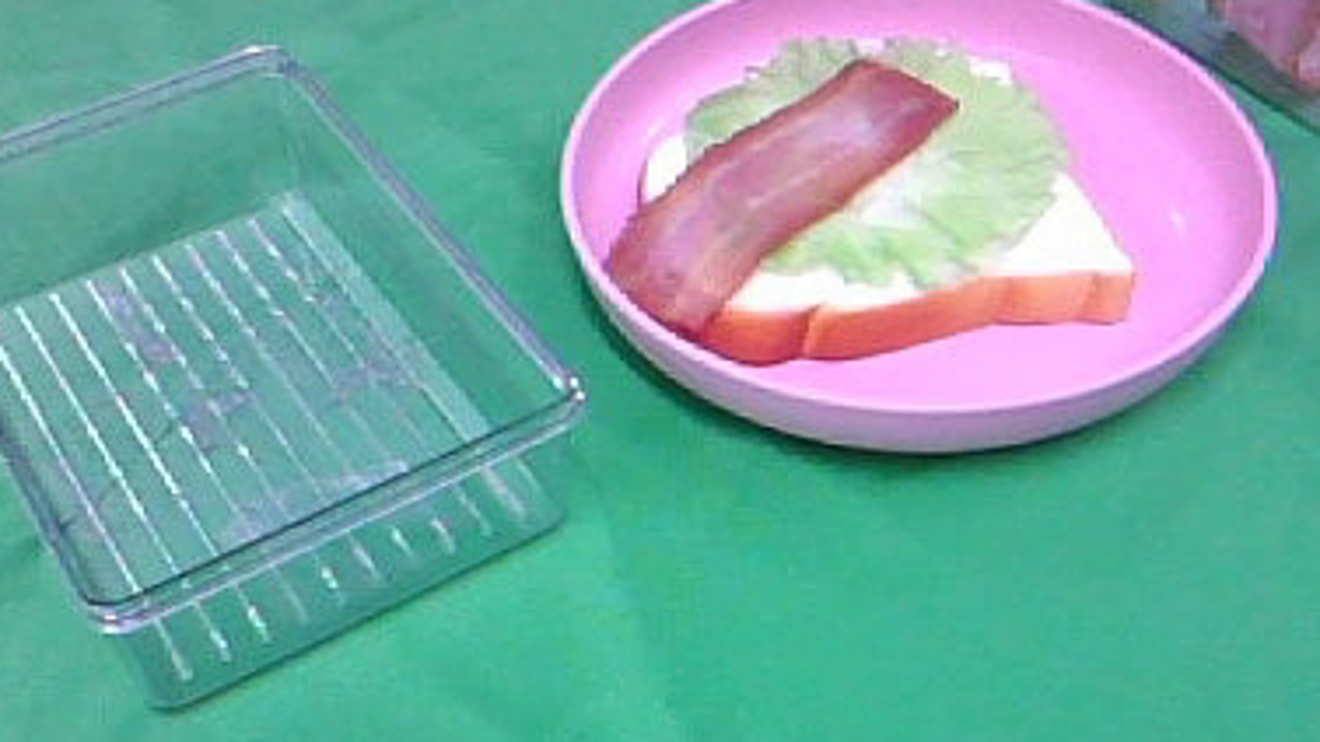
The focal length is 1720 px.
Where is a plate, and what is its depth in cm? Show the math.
Position in the image: (1167, 155)
Opposite edges: (565, 208), (1276, 208)
Apparent size = 1276 − 565 = 711 px
Physical size ≈ 20.7 cm
Depth = focal length × physical size / apparent size = 1720 × 20.7 / 711 = 50.1 cm
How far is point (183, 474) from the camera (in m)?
0.488
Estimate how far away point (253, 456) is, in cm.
49.1
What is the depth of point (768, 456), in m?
0.487
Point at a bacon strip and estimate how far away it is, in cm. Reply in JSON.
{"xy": [810, 155], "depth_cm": 52.3}
